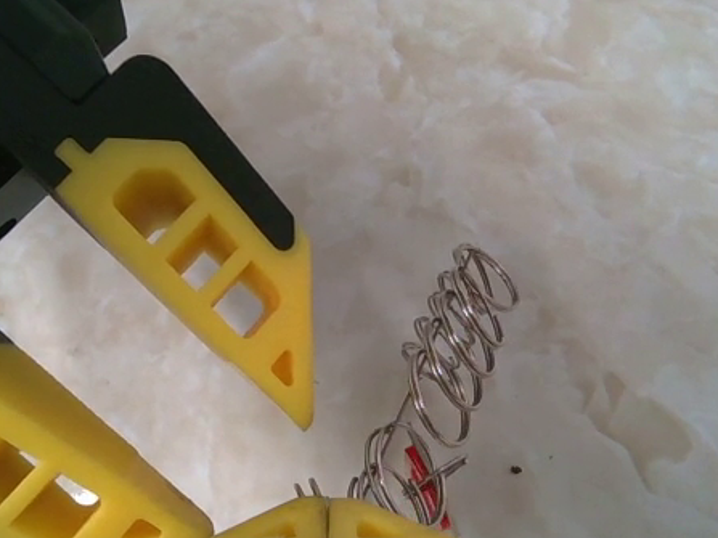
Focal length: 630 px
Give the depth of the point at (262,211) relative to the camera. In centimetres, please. 11 centimetres
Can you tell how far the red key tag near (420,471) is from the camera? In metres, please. 0.24 metres
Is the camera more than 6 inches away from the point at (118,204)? No
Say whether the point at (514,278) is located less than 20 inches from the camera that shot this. Yes
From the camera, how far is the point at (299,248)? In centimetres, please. 12 centimetres
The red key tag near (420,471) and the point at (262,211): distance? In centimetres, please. 16 centimetres
